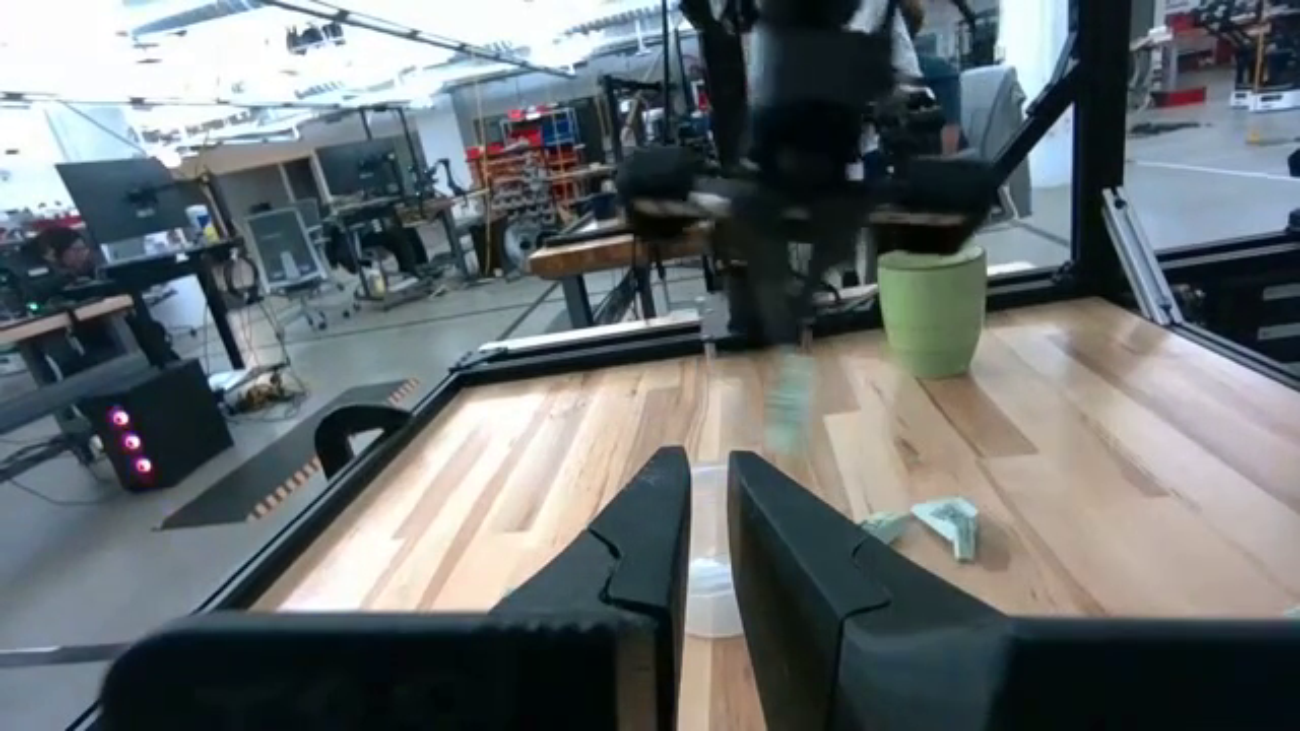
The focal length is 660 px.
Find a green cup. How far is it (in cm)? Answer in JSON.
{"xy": [931, 285], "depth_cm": 54.8}
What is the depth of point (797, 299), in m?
0.329
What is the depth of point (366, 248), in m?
4.934
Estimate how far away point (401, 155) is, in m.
4.835
